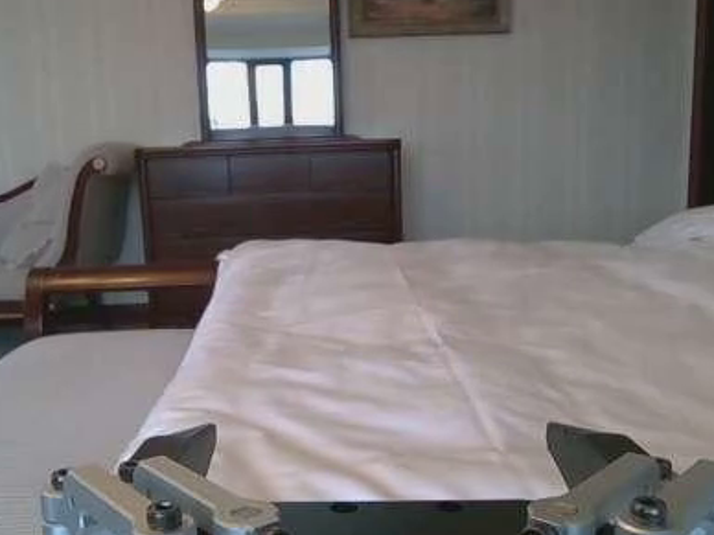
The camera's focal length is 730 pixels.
Q1. Please tell me the depth of pixel x=8, y=410 as seen from the camera. In centimetres, please.
A1. Around 117 centimetres.

Q2. Please tell me the depth of pixel x=460, y=107 as seen from the camera. In centimetres, please.
A2. Around 366 centimetres.

Q3. Please tell me the depth of pixel x=322, y=199 as seen from the camera. In centimetres, please.
A3. Around 319 centimetres.

